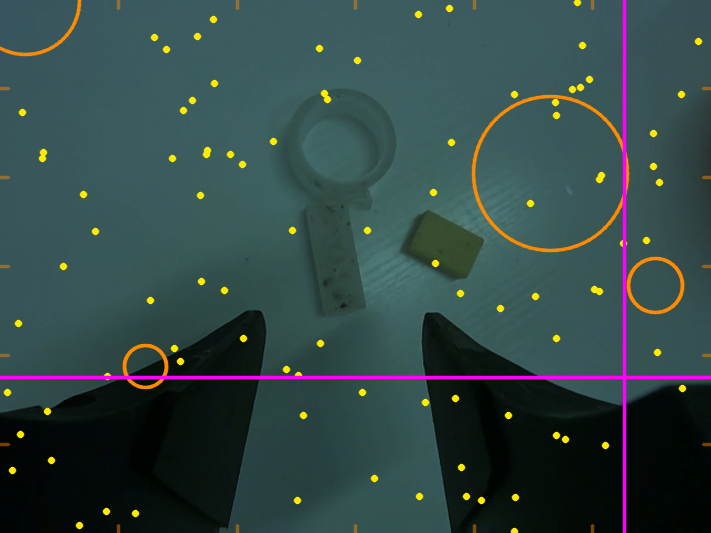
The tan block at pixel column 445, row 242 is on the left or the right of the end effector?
Relative to the end effector, the tan block at pixel column 445, row 242 falls on the right.
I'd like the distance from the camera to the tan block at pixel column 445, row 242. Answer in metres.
As far as I can tell, the tan block at pixel column 445, row 242 is 0.213m from the camera.
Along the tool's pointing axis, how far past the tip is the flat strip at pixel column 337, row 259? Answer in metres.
The approach depth from the fingertips to the flat strip at pixel column 337, row 259 is about 0.058m.
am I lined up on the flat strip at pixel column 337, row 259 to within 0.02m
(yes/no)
No.
